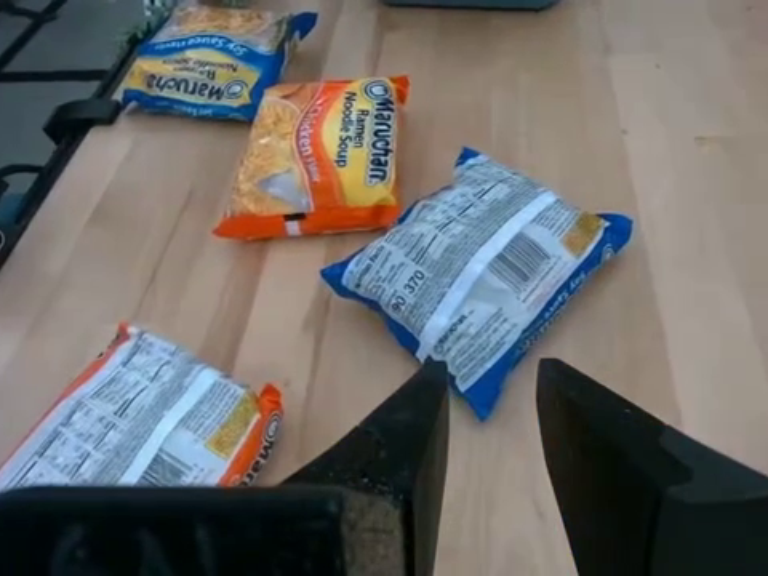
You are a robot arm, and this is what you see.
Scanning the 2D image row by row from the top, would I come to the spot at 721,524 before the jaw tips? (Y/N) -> N
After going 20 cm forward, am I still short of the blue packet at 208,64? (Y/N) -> Y
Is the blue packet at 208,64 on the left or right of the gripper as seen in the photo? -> left
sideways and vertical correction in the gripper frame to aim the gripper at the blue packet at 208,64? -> left by 19.2 cm and up by 8.0 cm
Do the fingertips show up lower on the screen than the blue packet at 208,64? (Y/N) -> Y
